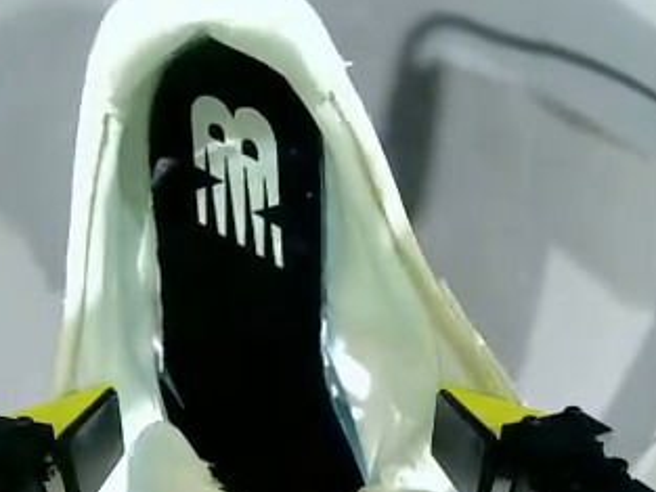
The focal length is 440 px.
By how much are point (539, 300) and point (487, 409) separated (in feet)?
0.56

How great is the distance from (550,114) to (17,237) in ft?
0.94

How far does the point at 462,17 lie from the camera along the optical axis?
20.6cm

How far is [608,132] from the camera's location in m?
0.24

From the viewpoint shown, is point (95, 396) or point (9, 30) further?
point (9, 30)

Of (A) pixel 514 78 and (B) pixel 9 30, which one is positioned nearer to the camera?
(B) pixel 9 30

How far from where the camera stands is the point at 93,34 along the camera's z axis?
0.17m

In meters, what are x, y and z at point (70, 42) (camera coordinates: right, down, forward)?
(-0.117, -0.095, 0.165)

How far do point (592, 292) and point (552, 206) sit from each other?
6.6 centimetres

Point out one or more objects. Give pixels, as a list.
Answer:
- black insole (235, 279)

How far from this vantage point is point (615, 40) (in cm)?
23.3

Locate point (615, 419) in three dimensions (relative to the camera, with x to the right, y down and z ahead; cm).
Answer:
(22.2, 13.1, 26.8)

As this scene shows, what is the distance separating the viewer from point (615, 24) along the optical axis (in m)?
0.23

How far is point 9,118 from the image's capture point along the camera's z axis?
6.40 inches

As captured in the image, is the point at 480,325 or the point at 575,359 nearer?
the point at 480,325

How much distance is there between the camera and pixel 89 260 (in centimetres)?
9.9

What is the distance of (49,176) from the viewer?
17.1cm

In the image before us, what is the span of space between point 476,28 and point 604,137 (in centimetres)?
10.9
